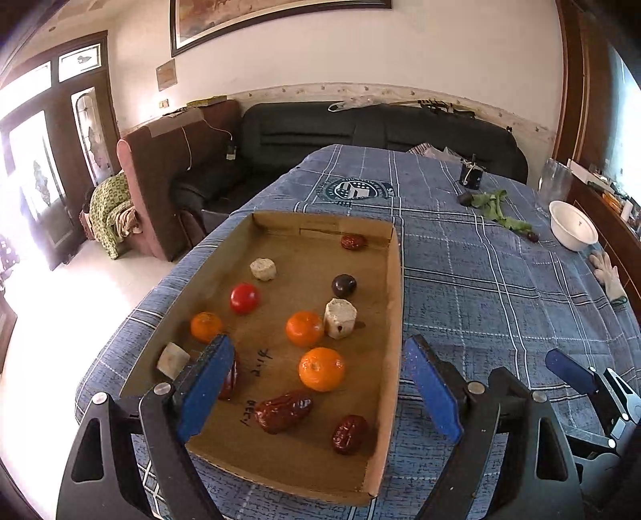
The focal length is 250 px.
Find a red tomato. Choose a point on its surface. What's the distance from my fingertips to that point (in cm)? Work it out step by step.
Where the fingertips would meet: at (319, 333), depth ~ 13.1 cm
Red tomato: at (243, 300), depth ~ 23.0 cm
Ahead = object depth - fingertip depth = 23.0 - 13.1 = 9.9 cm
Right of the fingertips ~ -7.3 cm
Down from the fingertips ~ -0.5 cm
Straight-line distance = sqrt(ahead**2 + right**2 + down**2) = sqrt(9.9**2 + (-7.3)**2 + (-0.5)**2) = 12.3 cm
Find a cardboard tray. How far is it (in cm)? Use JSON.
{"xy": [297, 461], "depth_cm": 13.7}
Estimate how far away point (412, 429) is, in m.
0.158
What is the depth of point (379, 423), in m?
0.149
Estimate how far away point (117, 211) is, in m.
1.311
